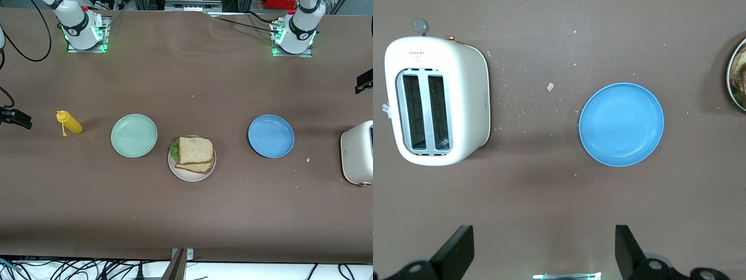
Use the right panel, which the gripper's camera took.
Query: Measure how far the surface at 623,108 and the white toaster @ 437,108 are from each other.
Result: Approximately 39.0 centimetres
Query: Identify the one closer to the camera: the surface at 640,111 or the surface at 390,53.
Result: The surface at 390,53
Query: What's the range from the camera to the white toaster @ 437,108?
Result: Approximately 43.0 centimetres
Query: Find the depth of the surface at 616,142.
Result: Approximately 58.3 centimetres
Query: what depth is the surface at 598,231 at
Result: Approximately 65.0 centimetres
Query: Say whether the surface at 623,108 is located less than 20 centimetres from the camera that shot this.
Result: No
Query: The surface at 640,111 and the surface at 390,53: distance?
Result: Approximately 50.2 centimetres
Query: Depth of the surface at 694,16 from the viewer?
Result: Approximately 52.0 centimetres
